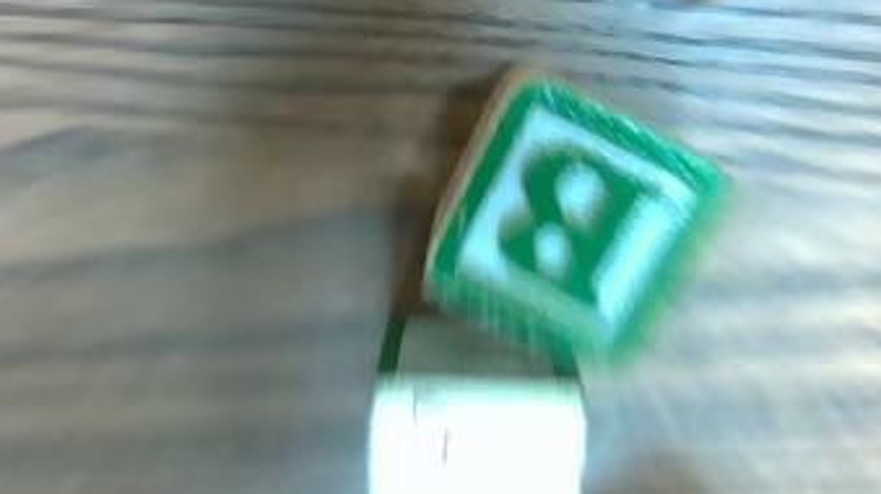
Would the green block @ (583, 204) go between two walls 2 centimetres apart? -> no
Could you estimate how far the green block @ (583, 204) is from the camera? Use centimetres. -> 10.5 centimetres
